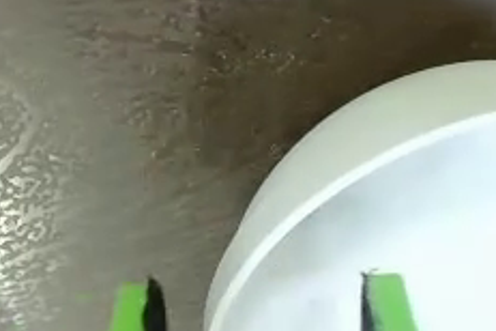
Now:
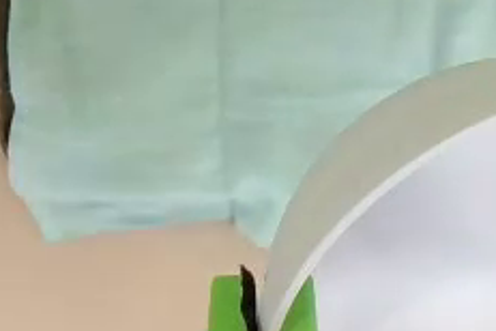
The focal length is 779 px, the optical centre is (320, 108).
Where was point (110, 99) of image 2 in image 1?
out of view
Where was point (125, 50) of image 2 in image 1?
out of view
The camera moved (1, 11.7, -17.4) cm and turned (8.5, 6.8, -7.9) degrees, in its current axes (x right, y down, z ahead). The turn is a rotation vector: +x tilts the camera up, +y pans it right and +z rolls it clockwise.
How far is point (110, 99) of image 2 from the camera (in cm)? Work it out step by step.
Match in image 1: out of view, so can't triangulate
Depth ≈ 36.5 cm
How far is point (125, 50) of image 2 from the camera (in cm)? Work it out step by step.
Match in image 1: out of view, so can't triangulate
Depth ≈ 35.9 cm
